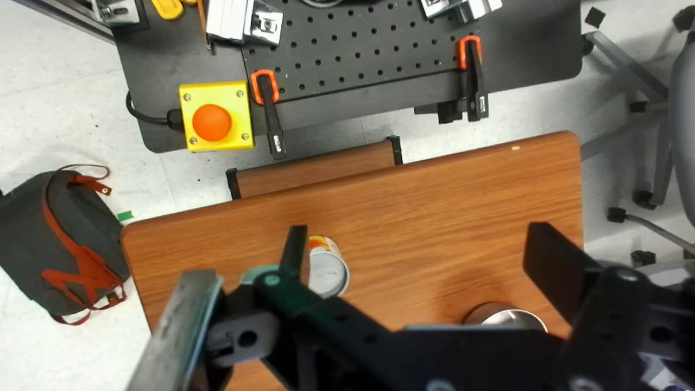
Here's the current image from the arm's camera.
The estimated distance from pixel (632, 265) to the can seen at (329, 269) is 1505 millimeters.
Looking through the camera, pixel (328, 171) is about 1109 millimeters away.
For the can seen at (329, 269) versus pixel (612, 104), closer to the camera is the can seen at (329, 269).
The estimated depth of pixel (632, 265) from the camera is 1493 millimeters.
The Euclidean distance from pixel (98, 364) to pixel (328, 171) measures 920 millimeters.
The Euclidean distance from pixel (612, 104) to pixel (109, 258) measures 1626 millimeters.
